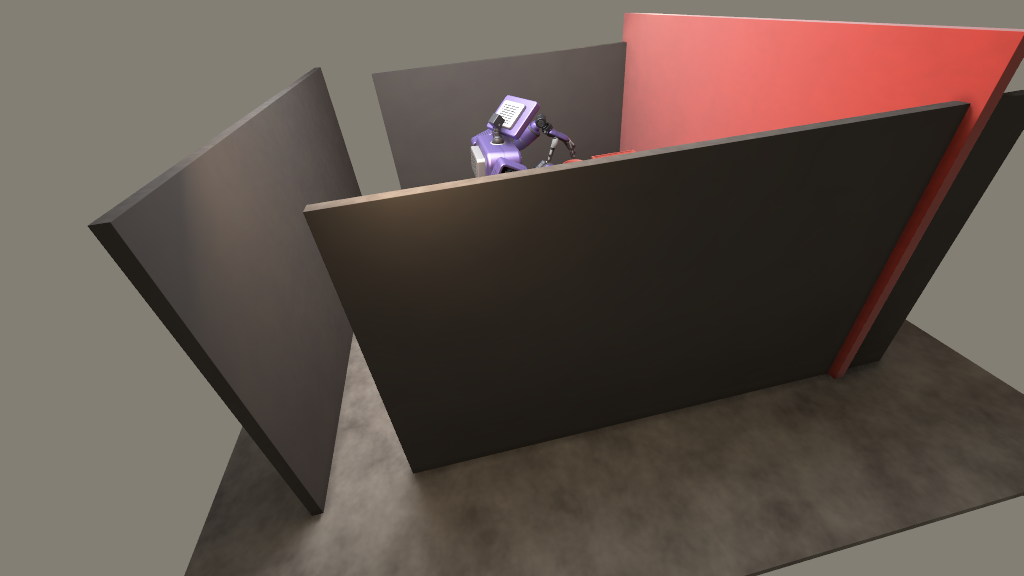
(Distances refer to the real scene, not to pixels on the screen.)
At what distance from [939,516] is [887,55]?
2.157 meters

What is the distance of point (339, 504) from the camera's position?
2183mm

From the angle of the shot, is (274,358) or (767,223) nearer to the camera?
(767,223)

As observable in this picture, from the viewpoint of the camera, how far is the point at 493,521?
6.705 ft

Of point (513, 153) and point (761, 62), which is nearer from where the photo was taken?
point (513, 153)

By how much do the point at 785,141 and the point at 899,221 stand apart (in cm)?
91.5

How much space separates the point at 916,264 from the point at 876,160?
0.856 meters

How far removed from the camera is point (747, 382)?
8.080 ft

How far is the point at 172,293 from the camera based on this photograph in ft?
4.436

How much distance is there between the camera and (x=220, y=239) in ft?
5.550

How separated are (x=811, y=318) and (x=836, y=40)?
4.810 feet

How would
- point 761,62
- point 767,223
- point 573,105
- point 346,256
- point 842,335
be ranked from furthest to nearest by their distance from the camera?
point 573,105
point 761,62
point 842,335
point 767,223
point 346,256

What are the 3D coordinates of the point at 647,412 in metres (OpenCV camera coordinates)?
(0.803, 0.737, 2.423)

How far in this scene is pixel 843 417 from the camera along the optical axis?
7.666 feet

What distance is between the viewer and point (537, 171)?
1.465m

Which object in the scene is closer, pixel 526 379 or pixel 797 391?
pixel 526 379

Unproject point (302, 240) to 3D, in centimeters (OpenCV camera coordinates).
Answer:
(-133.5, -30.3, 260.7)

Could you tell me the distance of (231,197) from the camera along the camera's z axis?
1843 millimetres

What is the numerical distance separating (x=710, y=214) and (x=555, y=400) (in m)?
1.184

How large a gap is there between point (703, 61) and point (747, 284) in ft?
6.995

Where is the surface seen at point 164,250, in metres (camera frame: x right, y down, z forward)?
(-1.150, -0.124, 1.354)

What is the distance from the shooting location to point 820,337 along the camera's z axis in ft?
7.734

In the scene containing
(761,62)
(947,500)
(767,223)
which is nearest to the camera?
(767,223)
